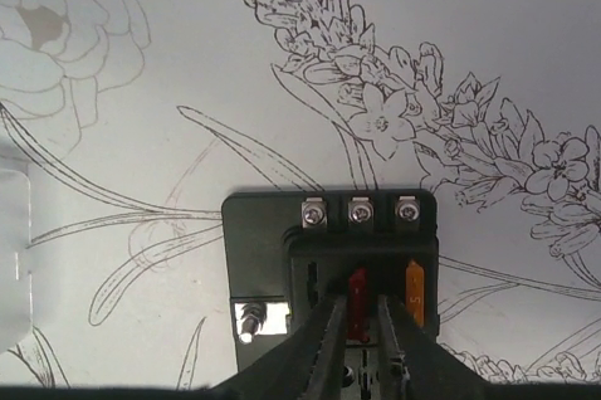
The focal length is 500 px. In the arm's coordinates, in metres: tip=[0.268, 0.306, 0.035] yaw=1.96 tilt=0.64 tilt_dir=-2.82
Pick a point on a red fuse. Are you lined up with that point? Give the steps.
Red fuse: at (357, 282)
Going straight down, the gripper lands at: (349, 302)
Error right in the image: about 0.002 m
Error up in the image: about 0.006 m
Image right, in the arm's axes = (cos(yaw), sin(yaw)) = (cos(1.96), sin(1.96)) = (-0.379, 0.925)
Image up, in the arm's axes = (-sin(yaw), cos(yaw)) = (-0.925, -0.379)
Move = error right * image right + error up * image up = 0.002 * (-0.379, 0.925) + 0.006 * (-0.925, -0.379) = (-0.006, 0.000) m
New position = tip + move = (0.268, 0.306) + (-0.006, 0.000) = (0.262, 0.306) m
Distance to move = sqrt((-0.006)^2 + 0.000^2) = 0.006 m
Lined up (within 0.02 m)? 0.006 < 0.02, so yes
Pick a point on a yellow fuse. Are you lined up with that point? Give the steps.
Yellow fuse: at (413, 269)
Going straight down, the gripper lands at: (349, 302)
Error right in the image: about 0.019 m
Error up in the image: about 0.009 m
Image right, in the arm's axes = (cos(yaw), sin(yaw)) = (cos(1.96), sin(1.96)) = (-0.379, 0.925)
Image up, in the arm's axes = (-sin(yaw), cos(yaw)) = (-0.925, -0.379)
Move = error right * image right + error up * image up = 0.019 * (-0.379, 0.925) + 0.009 * (-0.925, -0.379) = (-0.016, 0.014) m
New position = tip + move = (0.268, 0.306) + (-0.016, 0.014) = (0.252, 0.320) m
Distance to move = sqrt((-0.016)^2 + 0.014^2) = 0.021 m
Lined up (within 0.02 m)? 0.021 >= 0.02, so no
